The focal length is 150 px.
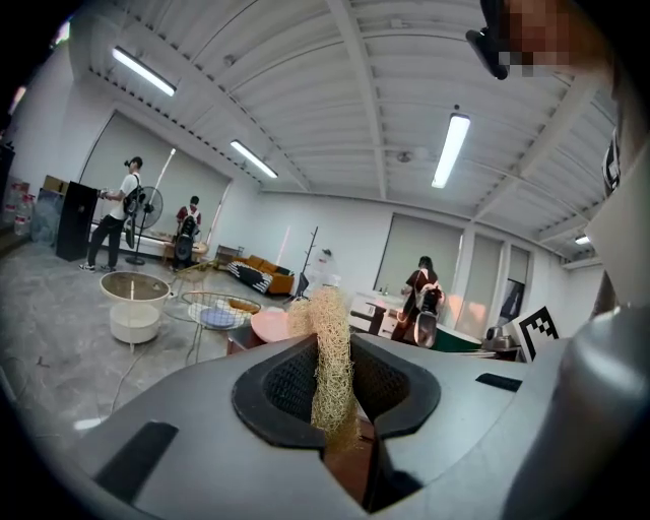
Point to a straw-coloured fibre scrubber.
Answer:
(330,345)

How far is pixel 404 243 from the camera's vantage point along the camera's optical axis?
3092 millimetres

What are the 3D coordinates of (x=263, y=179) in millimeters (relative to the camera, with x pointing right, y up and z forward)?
(-1988, 2381, 4040)

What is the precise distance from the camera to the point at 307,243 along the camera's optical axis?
367.9 centimetres

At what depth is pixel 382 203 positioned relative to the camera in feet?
10.769

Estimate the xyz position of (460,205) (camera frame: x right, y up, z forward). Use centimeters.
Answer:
(260.1, 108.7, 246.1)

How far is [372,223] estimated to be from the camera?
3288 millimetres

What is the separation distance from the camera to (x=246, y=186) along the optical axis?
398.9 centimetres

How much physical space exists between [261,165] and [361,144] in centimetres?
192.7

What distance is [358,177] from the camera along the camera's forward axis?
113.44 inches

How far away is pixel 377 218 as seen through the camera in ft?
10.739

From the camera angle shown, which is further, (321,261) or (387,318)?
(321,261)

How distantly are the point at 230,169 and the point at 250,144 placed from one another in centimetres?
137.2

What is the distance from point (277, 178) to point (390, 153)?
3035 millimetres

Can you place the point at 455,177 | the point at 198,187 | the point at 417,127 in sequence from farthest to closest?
the point at 198,187 > the point at 455,177 > the point at 417,127

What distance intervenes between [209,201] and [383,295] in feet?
15.442

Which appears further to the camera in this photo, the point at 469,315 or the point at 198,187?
the point at 198,187

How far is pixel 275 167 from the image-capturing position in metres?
3.223
